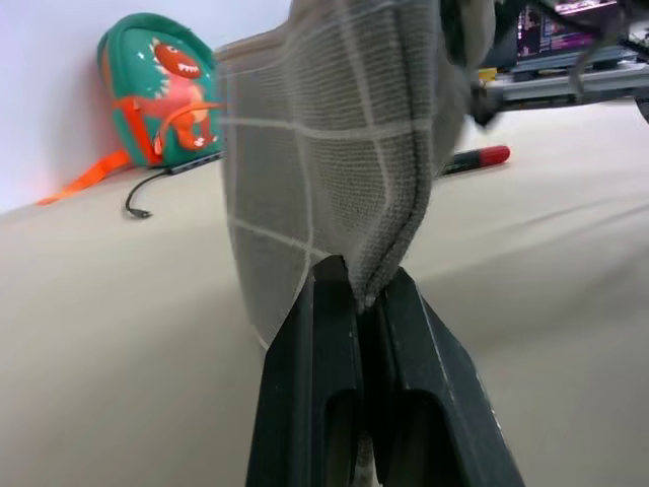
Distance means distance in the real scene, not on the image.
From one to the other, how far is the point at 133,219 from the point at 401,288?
1.401 feet

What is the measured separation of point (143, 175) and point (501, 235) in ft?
2.00

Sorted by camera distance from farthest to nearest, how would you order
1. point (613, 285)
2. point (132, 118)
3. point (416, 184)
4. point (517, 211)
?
point (132, 118) > point (517, 211) > point (613, 285) > point (416, 184)

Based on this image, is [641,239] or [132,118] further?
[132,118]

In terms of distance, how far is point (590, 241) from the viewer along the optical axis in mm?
233

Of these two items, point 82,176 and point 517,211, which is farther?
point 82,176

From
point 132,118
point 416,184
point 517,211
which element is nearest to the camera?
point 416,184

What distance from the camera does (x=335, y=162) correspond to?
0.08 m

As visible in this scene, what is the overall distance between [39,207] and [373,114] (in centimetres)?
67.6

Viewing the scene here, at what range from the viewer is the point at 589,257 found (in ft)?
0.72

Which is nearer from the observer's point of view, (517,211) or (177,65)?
(517,211)

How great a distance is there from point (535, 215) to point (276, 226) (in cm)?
21.4

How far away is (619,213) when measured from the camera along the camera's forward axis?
26.1 centimetres

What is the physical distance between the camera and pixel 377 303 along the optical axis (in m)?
0.07

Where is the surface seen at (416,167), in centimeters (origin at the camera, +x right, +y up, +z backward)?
(1.6, 1.4, -6.8)

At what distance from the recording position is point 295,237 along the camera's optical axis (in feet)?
0.43

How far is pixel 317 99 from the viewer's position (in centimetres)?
8.1

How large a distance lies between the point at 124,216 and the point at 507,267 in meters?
0.41

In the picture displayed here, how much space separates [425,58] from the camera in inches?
2.54

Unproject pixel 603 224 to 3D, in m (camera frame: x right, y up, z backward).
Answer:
(0.178, 0.015, -0.250)

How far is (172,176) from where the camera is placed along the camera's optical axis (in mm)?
628

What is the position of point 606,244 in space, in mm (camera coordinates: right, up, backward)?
(165, 3, -229)
